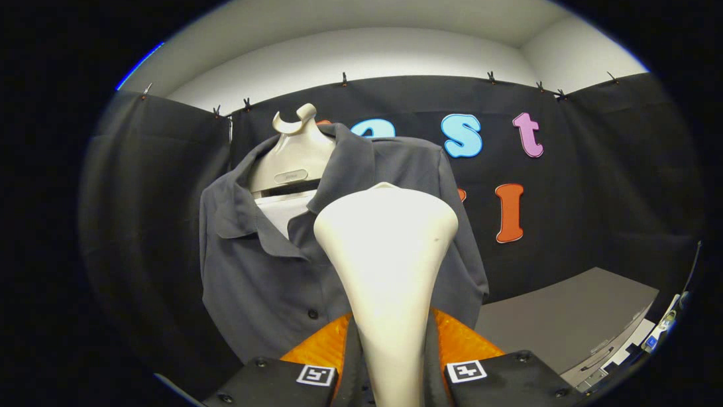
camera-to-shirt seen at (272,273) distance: 0.24 m
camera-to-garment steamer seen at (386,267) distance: 0.11 m
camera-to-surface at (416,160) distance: 0.26 m
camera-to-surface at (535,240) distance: 0.88 m
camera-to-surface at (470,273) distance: 0.22 m
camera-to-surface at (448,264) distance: 0.22 m
